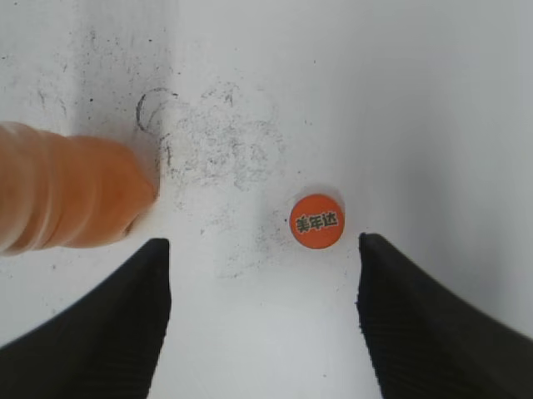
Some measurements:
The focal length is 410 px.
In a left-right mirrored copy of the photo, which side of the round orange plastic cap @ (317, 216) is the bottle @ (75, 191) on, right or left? right
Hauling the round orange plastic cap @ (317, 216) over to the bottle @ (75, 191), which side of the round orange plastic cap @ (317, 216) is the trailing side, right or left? right
